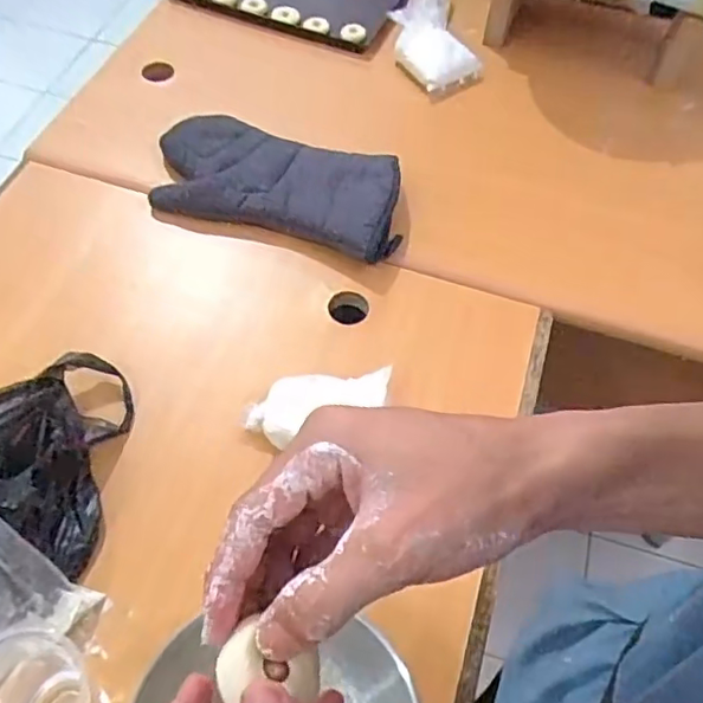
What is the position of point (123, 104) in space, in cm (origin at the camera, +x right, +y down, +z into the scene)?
(-34.0, -36.9, 101.2)

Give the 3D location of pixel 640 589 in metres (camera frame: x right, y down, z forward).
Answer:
(0.185, 0.153, 0.433)

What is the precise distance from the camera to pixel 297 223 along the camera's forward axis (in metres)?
0.868

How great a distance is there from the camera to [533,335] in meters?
0.821

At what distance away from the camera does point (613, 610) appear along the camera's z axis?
448 mm

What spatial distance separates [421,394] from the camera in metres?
0.801

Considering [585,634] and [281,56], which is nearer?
[585,634]

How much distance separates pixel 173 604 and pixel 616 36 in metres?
1.130

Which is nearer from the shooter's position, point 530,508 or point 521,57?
point 530,508

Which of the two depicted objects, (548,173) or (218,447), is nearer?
(218,447)

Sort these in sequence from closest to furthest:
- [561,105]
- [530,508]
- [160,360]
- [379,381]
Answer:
[530,508] → [379,381] → [160,360] → [561,105]

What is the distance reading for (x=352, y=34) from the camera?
1117mm

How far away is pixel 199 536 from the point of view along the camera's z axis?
2.328ft

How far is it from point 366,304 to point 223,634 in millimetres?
614

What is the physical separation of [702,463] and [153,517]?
1.847ft

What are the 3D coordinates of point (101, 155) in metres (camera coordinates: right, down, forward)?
(-0.354, -0.277, 0.958)

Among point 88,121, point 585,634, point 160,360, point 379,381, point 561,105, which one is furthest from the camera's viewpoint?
point 561,105

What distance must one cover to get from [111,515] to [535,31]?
3.302 feet

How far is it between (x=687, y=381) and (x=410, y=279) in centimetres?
35.4

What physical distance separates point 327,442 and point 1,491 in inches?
17.72

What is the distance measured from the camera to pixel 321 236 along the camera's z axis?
866 millimetres

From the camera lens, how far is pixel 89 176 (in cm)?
92.1

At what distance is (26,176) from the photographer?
35.74 inches
